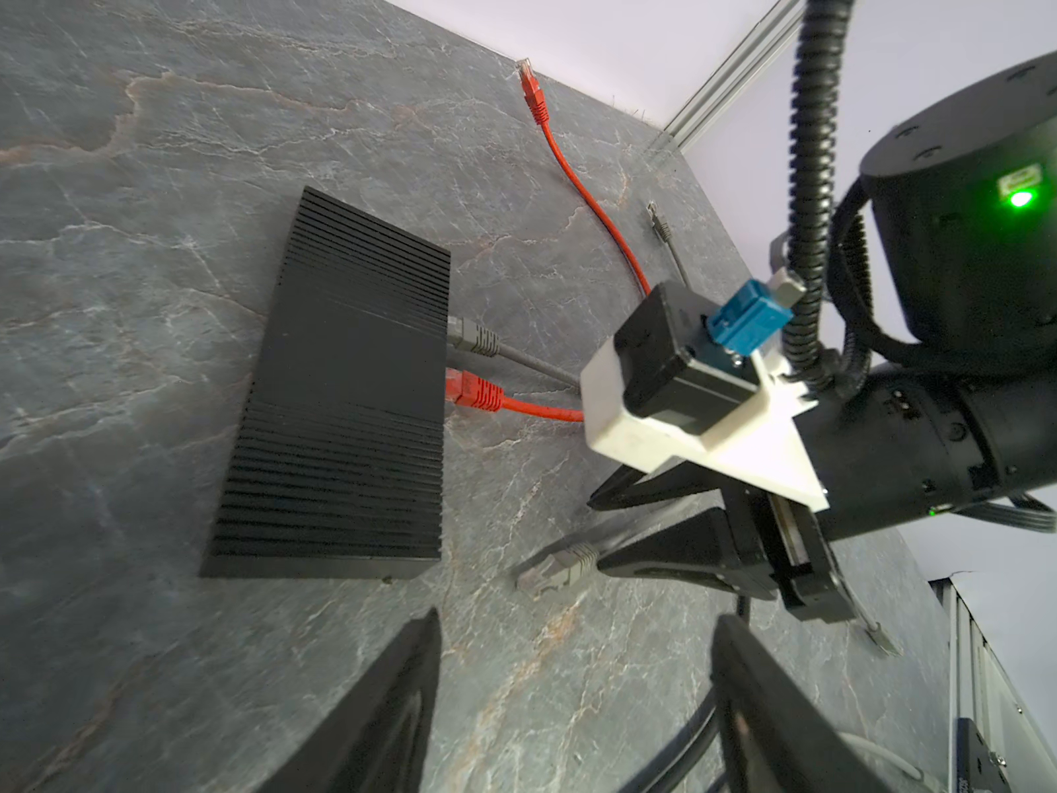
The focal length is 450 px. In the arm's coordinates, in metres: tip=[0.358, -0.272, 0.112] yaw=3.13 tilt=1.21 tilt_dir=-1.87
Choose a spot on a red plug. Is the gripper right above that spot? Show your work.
Red plug: at (540, 106)
Spot straight below the gripper: (396, 690)
Gap right in the image ≈ 0.017 m
Gap up in the image ≈ 0.370 m
Image right, in the arm's axes = (cos(yaw), sin(yaw)) = (cos(3.13), sin(3.13)) = (-1.000, 0.012)
Image up, in the arm's axes = (-sin(yaw), cos(yaw)) = (-0.012, -1.000)
Move = gap right * image right + gap up * image up = 0.017 * (-1.000, 0.012) + 0.370 * (-0.012, -1.000) = (-0.021, -0.370) m
Goal = tip + move = (0.358, -0.272) + (-0.021, -0.370) = (0.337, -0.642) m
Length of the move = sqrt((-0.021)^2 + (-0.370)^2) = 0.371 m
Lined up (within 0.02 m)? 0.371 >= 0.02, so no
